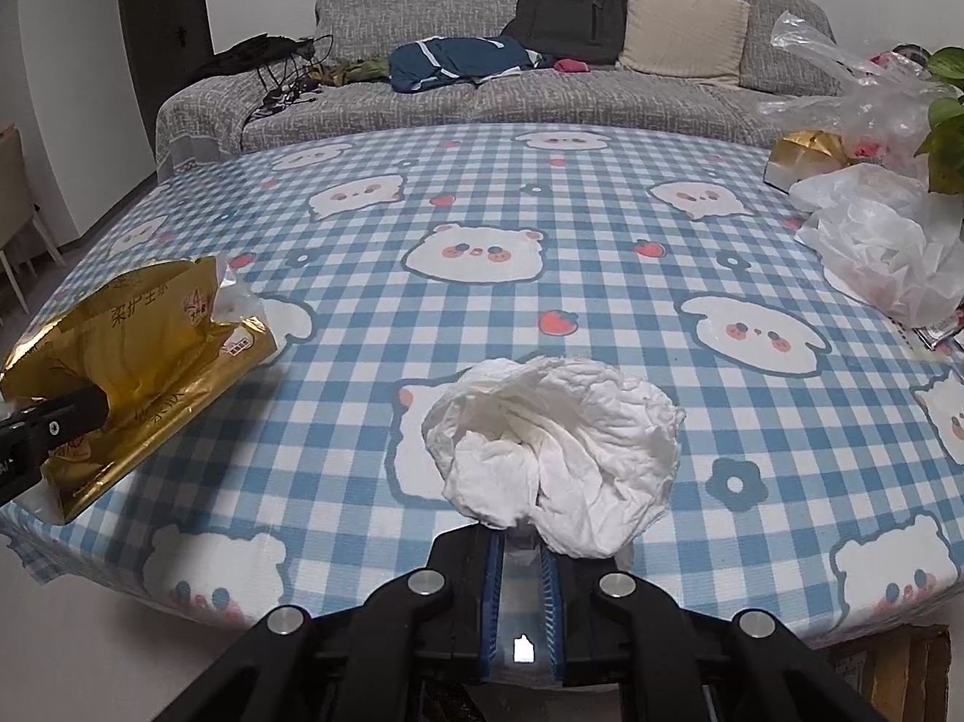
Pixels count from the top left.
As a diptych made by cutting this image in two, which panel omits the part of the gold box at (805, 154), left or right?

Left.

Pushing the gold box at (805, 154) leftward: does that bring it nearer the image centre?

Yes.

